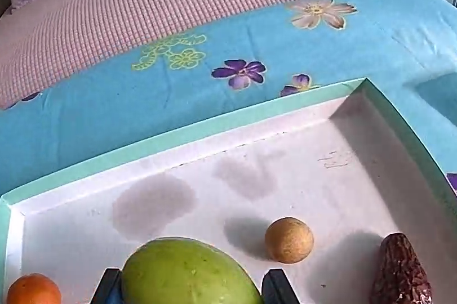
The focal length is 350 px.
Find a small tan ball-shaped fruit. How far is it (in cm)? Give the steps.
Pixel: (288, 237)
Edge pixels: (289, 217), (289, 263)
Size in the image = 263 − 217 = 46 px
Real size ≈ 2.5 cm
Distance = focal length × real size / size in the image = 350 × 2.5 / 46 = 19.0 cm
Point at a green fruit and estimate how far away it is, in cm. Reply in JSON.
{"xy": [191, 298], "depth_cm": 9.4}
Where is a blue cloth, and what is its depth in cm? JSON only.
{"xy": [422, 52], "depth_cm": 25.8}
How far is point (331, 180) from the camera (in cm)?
21.2
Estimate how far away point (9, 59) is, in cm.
45.1
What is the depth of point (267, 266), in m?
0.192
